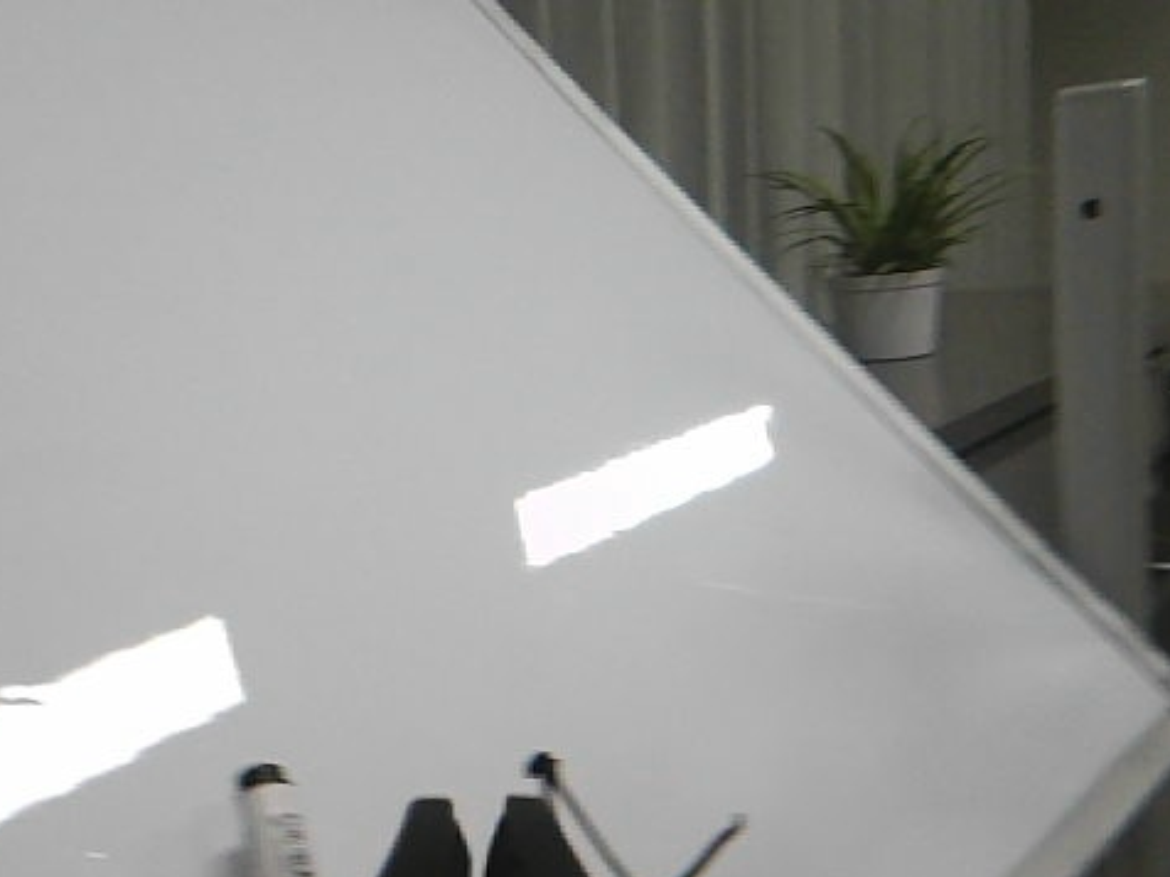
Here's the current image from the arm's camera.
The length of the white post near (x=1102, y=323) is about 0.25 m.
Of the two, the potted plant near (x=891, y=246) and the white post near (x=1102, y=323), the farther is the potted plant.
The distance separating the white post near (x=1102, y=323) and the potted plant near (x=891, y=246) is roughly 1.39 m.
